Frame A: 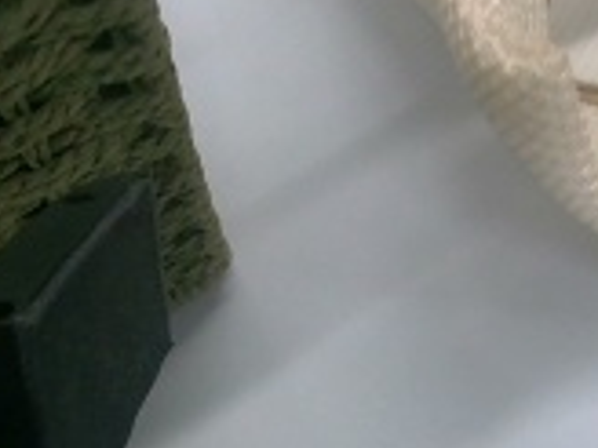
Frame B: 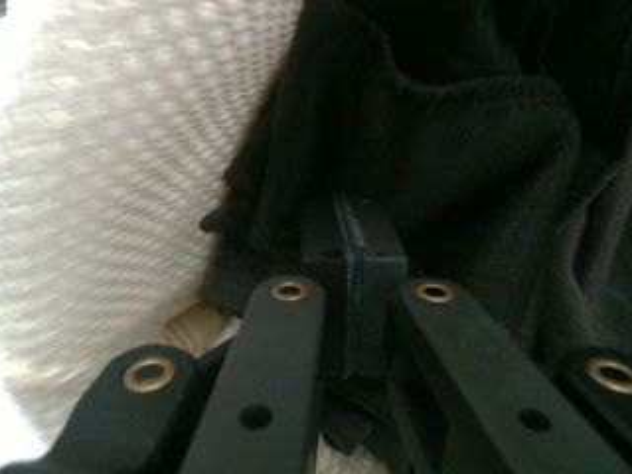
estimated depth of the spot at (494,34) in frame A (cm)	14.4
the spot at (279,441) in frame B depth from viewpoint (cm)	4.9
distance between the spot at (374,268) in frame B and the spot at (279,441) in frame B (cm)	4.6
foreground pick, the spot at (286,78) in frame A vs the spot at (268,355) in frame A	spot at (268,355) in frame A
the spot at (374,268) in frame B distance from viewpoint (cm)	8.9
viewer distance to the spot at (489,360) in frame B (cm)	6.1
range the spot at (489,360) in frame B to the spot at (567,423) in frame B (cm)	1.3
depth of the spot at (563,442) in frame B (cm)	4.8
